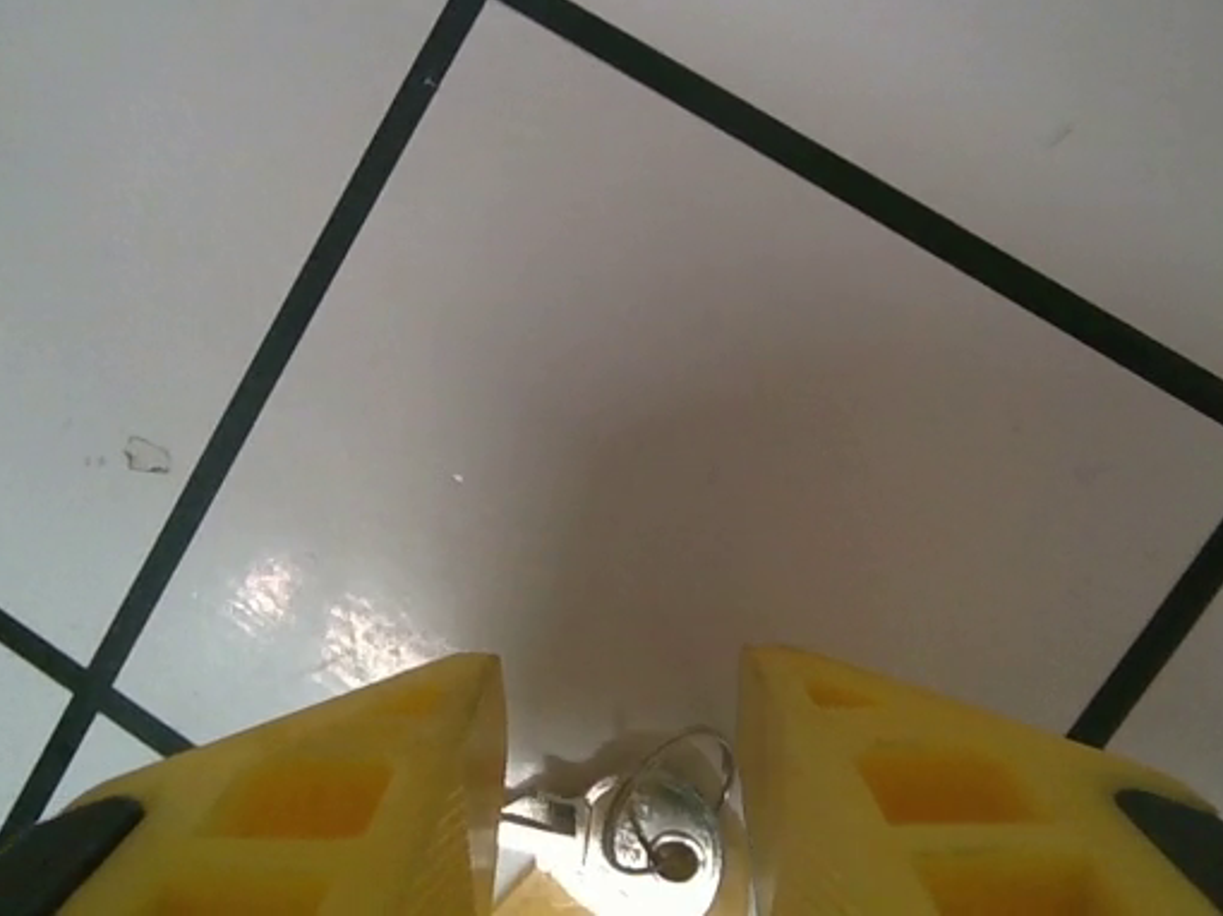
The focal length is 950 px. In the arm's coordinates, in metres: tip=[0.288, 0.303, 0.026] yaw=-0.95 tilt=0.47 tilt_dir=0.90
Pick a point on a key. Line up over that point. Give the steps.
Key: at (660, 838)
Where the gripper would land: (636, 650)
Error right in the image ≈ 0.002 m
Error up in the image ≈ -0.023 m
Image right, in the arm's axes = (cos(yaw), sin(yaw)) = (cos(-0.95), sin(-0.95)) = (0.582, -0.813)
Image up, in the arm's axes = (-sin(yaw), cos(yaw)) = (0.813, 0.582)
Move = error right × image right + error up × image up = 0.002 × (0.582, -0.813) + (-0.023) × (0.813, 0.582) = (-0.018, -0.015) m
New position = tip + move = (0.288, 0.303) + (-0.018, -0.015) = (0.270, 0.288) m
Distance to move = √((-0.018)² + (-0.015)²) = 0.023 m
Already lined up (within 0.02 m)? 0.023 ≥ 0.02, so no
